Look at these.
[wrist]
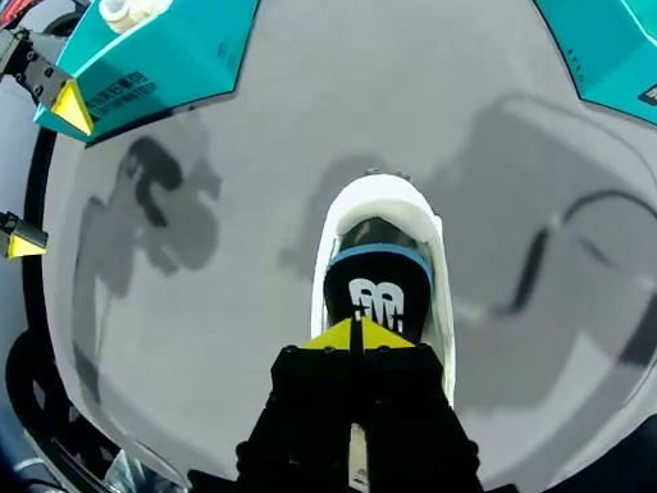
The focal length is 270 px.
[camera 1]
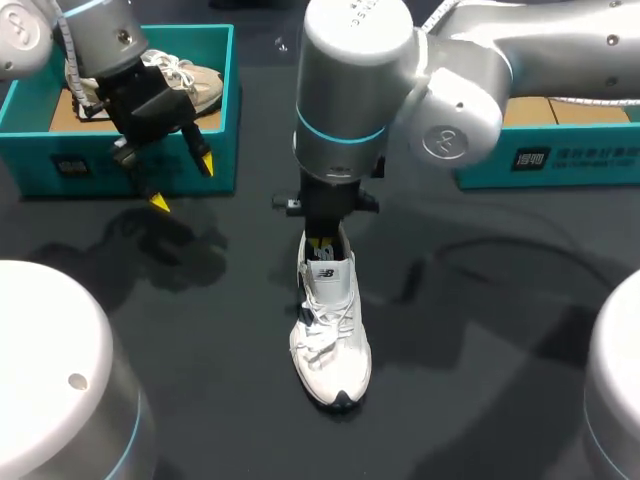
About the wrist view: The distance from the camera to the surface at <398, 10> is 22.1cm.
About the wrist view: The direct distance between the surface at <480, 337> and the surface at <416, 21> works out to 34.3cm.
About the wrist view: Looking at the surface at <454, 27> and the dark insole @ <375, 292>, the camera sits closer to the dark insole @ <375, 292>.
